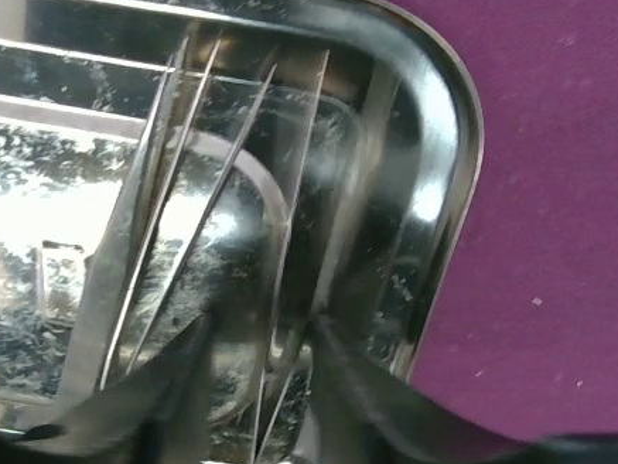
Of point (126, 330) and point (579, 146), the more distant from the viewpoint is point (126, 330).
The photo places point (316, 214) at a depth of five inches.
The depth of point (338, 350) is five inches.
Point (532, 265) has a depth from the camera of six inches.
